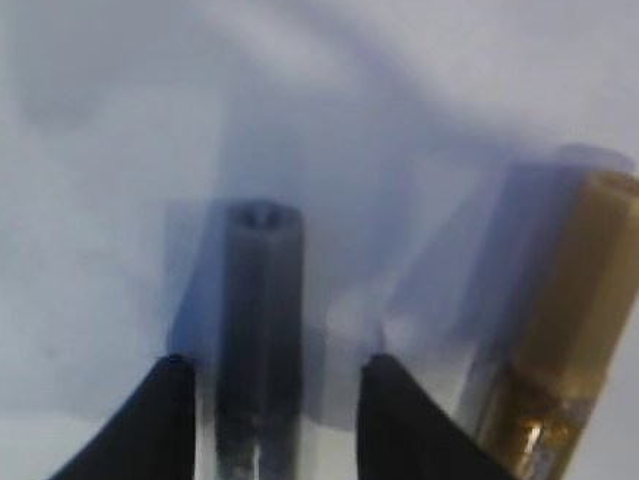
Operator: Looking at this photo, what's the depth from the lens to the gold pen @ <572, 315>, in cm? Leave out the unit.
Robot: 10.9
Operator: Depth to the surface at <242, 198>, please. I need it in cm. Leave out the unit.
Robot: 10.7
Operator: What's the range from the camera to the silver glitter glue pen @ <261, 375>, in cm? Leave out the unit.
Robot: 11.3
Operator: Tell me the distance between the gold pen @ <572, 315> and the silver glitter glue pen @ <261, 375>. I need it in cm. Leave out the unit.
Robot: 4.7
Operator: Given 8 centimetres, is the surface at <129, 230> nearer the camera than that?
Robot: no
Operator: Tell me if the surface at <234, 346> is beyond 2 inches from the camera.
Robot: yes
